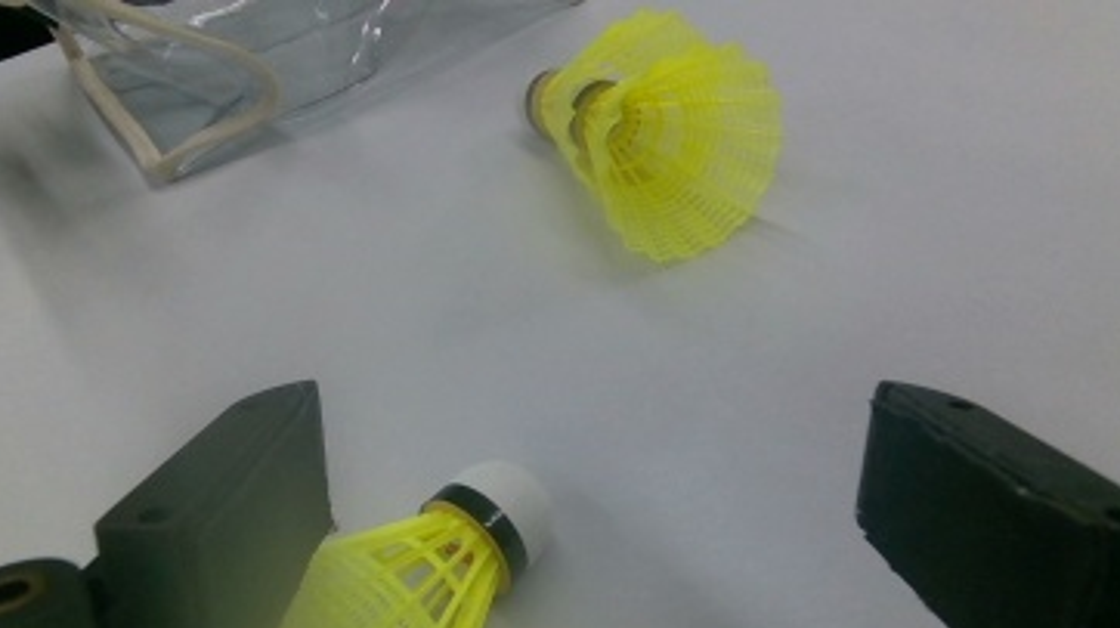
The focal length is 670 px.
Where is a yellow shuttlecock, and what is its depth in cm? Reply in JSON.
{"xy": [657, 109], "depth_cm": 23.5}
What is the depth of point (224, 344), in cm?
22.7
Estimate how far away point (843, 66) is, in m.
0.28
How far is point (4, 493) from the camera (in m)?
0.20
